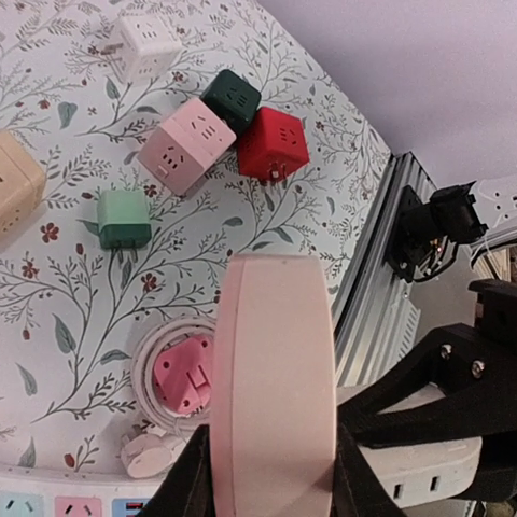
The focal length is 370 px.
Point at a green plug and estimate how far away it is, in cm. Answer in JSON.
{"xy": [123, 209], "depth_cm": 28.3}
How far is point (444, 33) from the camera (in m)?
0.512
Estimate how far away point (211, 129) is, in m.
0.321
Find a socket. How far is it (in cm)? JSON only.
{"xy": [10, 503], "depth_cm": 16.0}
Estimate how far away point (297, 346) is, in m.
0.080
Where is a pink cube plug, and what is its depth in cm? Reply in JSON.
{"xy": [190, 140], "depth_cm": 30.3}
